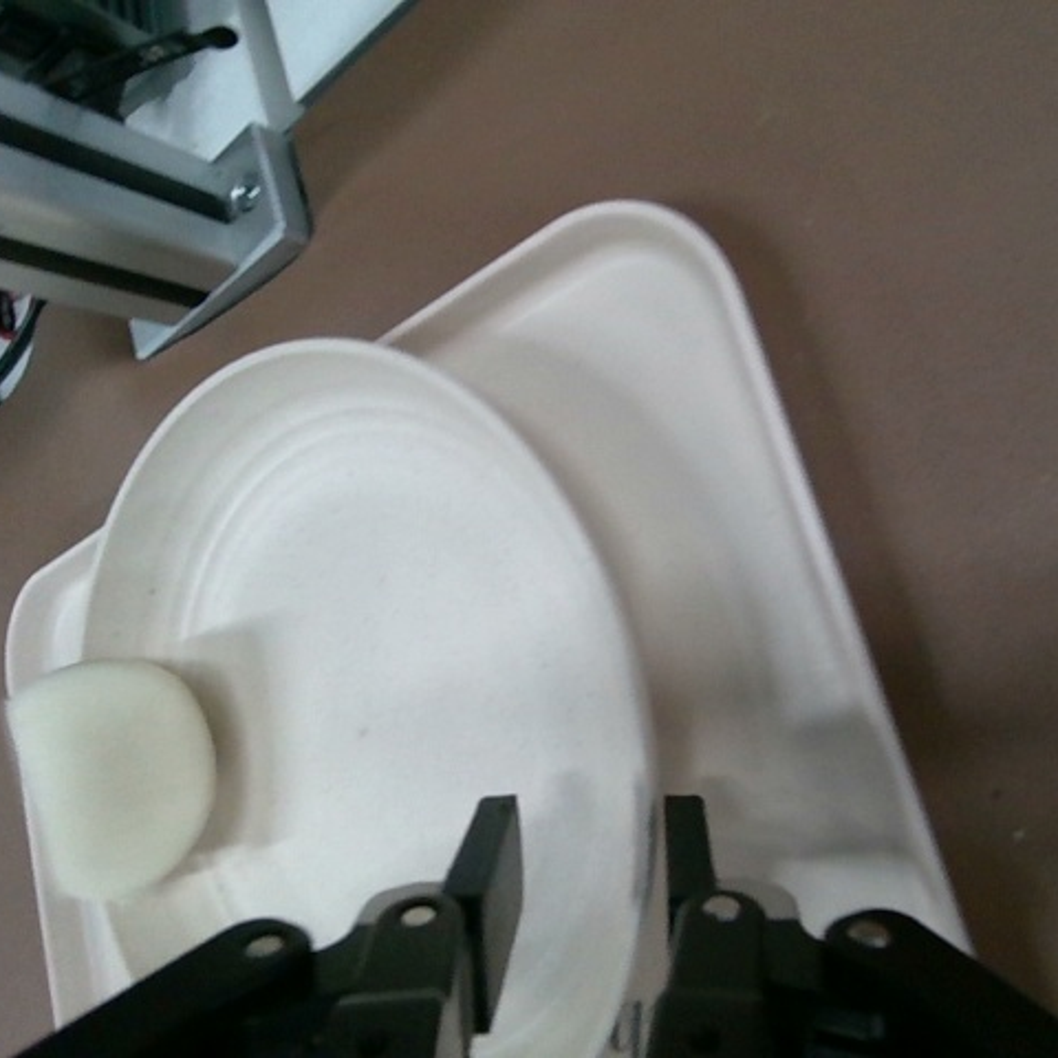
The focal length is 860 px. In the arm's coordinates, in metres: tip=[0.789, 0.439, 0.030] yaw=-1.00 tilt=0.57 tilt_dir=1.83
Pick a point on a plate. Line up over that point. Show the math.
Plate: pixel (378, 618)
Going straight down, the gripper lands at: (624, 825)
Error right in the picture ≈ -0.078 m
Error up in the picture ≈ 0.040 m
Picture right, in the arm's axes = (cos(yaw), sin(yaw)) = (cos(-1.00), sin(-1.00)) = (0.540, -0.841)
Picture up, in the arm's axes = (-sin(yaw), cos(yaw)) = (0.841, 0.540)
Move = error right × picture right + error up × picture up = -0.078 × (0.540, -0.841) + 0.040 × (0.841, 0.540) = (-0.008, 0.087) m
New position = tip + move = (0.789, 0.439) + (-0.008, 0.087) = (0.781, 0.526) m
Distance to move = √((-0.008)² + 0.087²) = 0.087 m
Lined up already (within 0.02 m)? 0.087 ≥ 0.02, so no
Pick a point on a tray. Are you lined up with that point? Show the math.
Tray: pixel (770, 640)
Going straight down, the gripper lands at: (624, 825)
Error right in the picture ≈ 0.027 m
Error up in the picture ≈ 0.037 m
Picture right, in the arm's axes = (cos(yaw), sin(yaw)) = (cos(-1.00), sin(-1.00)) = (0.540, -0.841)
Picture up, in the arm's axes = (-sin(yaw), cos(yaw)) = (0.841, 0.540)
Move = error right × picture right + error up × picture up = 0.027 × (0.540, -0.841) + 0.037 × (0.841, 0.540) = (0.046, -0.003) m
New position = tip + move = (0.789, 0.439) + (0.046, -0.003) = (0.835, 0.436) m
Distance to move = √(0.046² + (-0.003)²) = 0.046 m
Lined up (within 0.02 m)? 0.046 ≥ 0.02, so no
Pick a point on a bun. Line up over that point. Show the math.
Bun: pixel (113, 774)
Going straight down, the gripper lands at: (624, 825)
Error right in the picture ≈ -0.132 m
Error up in the picture ≈ 0.002 m
Picture right, in the arm's axes = (cos(yaw), sin(yaw)) = (cos(-1.00), sin(-1.00)) = (0.540, -0.841)
Picture up, in the arm's axes = (-sin(yaw), cos(yaw)) = (0.841, 0.540)
Move = error right × picture right + error up × picture up = -0.132 × (0.540, -0.841) + 0.002 × (0.841, 0.540) = (-0.070, 0.112) m
New position = tip + move = (0.789, 0.439) + (-0.070, 0.112) = (0.719, 0.551) m
Distance to move = √((-0.070)² + 0.112²) = 0.132 m
Lined up already (within 0.02 m)? 0.132 ≥ 0.02, so no
